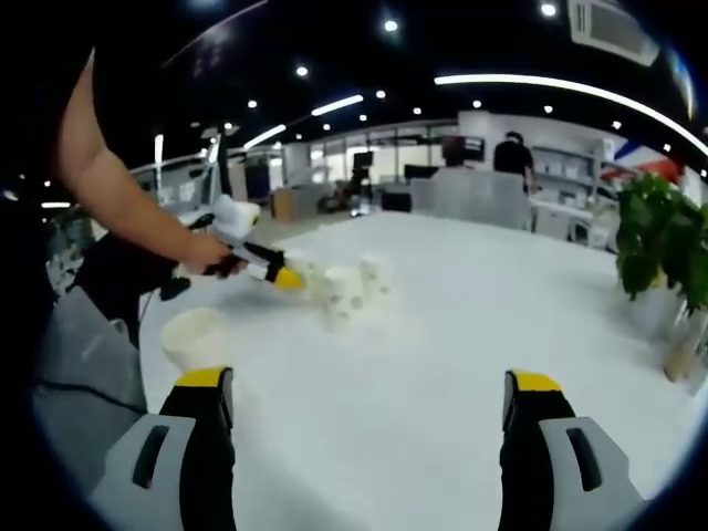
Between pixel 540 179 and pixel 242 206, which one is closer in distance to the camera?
pixel 242 206

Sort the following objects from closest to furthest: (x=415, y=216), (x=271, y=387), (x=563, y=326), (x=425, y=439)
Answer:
(x=425, y=439)
(x=271, y=387)
(x=563, y=326)
(x=415, y=216)

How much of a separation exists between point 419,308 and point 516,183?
0.891 meters

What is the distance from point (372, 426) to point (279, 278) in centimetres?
25.9

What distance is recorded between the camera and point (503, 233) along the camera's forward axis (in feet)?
2.660

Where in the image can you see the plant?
(664,238)

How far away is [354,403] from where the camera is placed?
21.2 centimetres

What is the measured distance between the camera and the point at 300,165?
532.5 centimetres

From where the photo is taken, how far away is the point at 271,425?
18.1cm

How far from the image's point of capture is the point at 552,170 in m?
3.142

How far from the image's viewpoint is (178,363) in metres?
0.153

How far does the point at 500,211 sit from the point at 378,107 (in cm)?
501.8

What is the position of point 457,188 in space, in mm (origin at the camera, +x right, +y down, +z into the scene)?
(447, -391, 1034)

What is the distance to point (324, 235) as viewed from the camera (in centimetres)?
85.7

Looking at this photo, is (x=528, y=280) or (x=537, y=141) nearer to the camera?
(x=528, y=280)

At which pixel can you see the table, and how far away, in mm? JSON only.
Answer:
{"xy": [443, 354], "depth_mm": 272}

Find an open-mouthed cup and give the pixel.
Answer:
(194, 335)

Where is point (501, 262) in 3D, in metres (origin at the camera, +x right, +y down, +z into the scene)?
(0.356, -0.016, 0.542)

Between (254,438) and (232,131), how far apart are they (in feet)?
20.504

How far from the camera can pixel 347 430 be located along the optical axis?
0.181 meters
